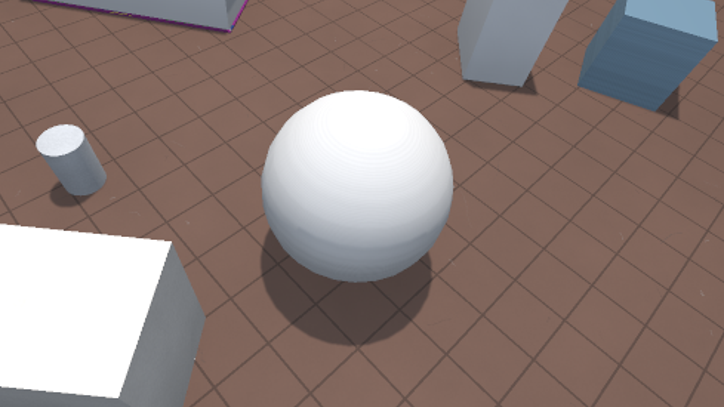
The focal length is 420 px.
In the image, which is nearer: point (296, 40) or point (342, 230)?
point (342, 230)

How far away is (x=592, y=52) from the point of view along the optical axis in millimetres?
264

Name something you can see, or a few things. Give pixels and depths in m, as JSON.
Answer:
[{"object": "cap", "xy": [71, 159], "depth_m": 0.157}, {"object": "cube", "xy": [649, 45], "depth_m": 0.236}, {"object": "block", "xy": [43, 327], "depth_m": 0.090}, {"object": "ball", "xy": [357, 185], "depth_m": 0.119}]

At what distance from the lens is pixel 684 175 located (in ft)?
0.751

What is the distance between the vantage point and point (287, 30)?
264 mm

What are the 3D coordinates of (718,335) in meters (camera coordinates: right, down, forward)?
(0.138, 0.052, 0.176)

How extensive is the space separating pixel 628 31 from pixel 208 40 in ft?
0.748

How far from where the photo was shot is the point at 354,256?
0.416 ft

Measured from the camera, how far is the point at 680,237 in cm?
20.3

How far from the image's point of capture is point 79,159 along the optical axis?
6.28 inches

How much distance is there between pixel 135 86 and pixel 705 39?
28.6 cm

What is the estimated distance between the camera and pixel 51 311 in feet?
0.302

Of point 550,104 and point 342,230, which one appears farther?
point 550,104

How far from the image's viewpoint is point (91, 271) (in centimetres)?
9.9

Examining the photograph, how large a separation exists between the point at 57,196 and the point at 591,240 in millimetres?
233

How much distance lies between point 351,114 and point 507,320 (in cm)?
10.0

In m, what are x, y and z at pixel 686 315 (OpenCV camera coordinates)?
(0.128, 0.045, 0.179)
